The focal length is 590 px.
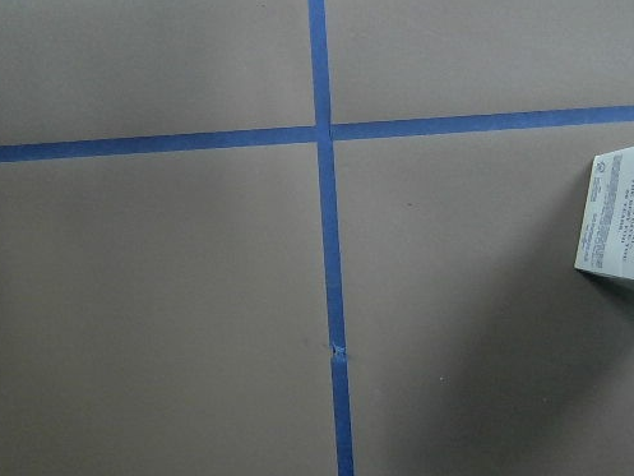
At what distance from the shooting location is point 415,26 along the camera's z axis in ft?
1.163

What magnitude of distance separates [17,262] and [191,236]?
0.108 m

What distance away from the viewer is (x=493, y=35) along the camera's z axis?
1.161 ft

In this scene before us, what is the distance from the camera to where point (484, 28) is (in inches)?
13.93

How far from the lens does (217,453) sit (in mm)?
367

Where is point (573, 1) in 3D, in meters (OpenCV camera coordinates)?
(0.154, -0.142, 0.352)

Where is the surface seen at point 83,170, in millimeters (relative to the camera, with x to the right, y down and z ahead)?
(-141, -41, 361)

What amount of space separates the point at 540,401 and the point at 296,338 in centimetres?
15.5

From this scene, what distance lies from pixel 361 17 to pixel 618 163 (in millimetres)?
170

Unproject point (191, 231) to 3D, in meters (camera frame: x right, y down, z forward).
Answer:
(-0.076, -0.004, 0.362)

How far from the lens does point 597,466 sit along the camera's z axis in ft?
1.194

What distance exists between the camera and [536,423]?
0.363 metres

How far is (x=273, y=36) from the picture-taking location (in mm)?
356

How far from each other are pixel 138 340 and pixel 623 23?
350 mm

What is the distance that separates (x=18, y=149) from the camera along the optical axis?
1.186 ft

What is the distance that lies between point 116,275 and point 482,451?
24.9 cm

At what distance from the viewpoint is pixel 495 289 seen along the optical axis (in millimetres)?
360

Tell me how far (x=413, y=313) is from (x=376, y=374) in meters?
0.044
